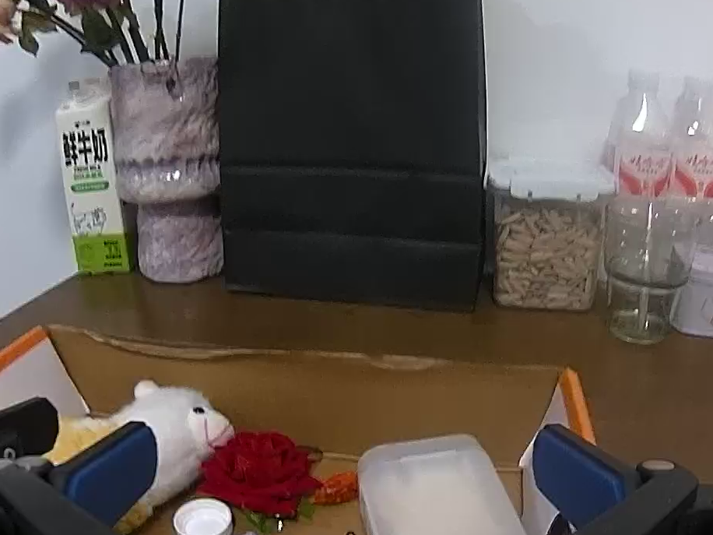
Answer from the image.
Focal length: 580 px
> Measured lengthwise in real life, which is shorter, the red flower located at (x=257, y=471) or the small white cap located at (x=205, y=520)?
The small white cap.
> State whether the white container located at (x=433, y=503) lies to the right or left of the red flower as seen in the image.
Right.
> Which direction, right or left, gets the white container located at (x=433, y=503) over to the small white cap located at (x=205, y=520)?
Left.
